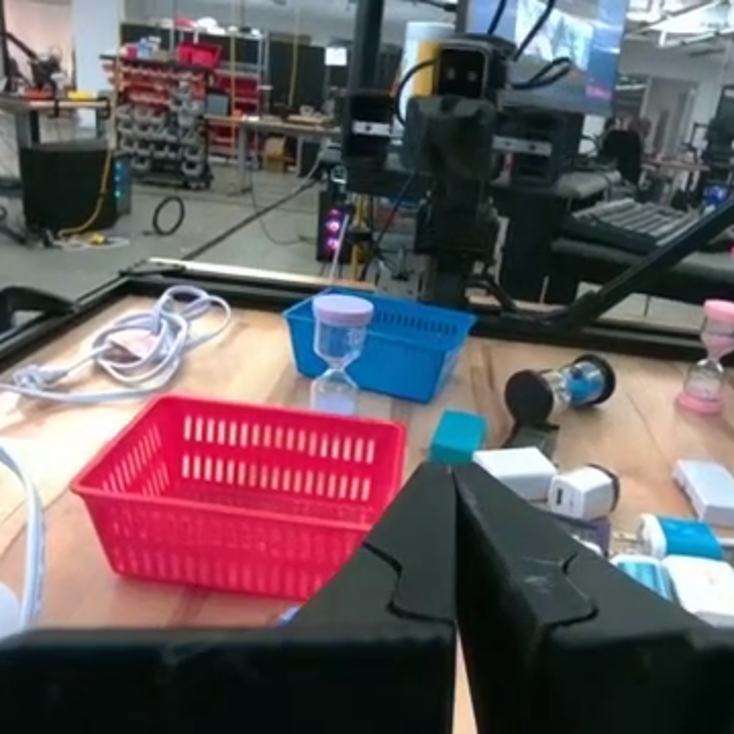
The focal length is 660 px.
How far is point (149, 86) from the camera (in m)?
4.517
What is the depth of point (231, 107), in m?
4.720
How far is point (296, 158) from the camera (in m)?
5.239
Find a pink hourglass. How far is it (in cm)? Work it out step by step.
Position in the image: (726, 323)
Edges: (696, 410), (732, 301)
Size in pixels = sqrt((732 - 696)^2 + (410 - 301)^2) = 115 px
Actual size: about 10.5 cm
Distance = focal length * actual size / size in pixels = 660 * 10.5 / 115 = 60.3 cm
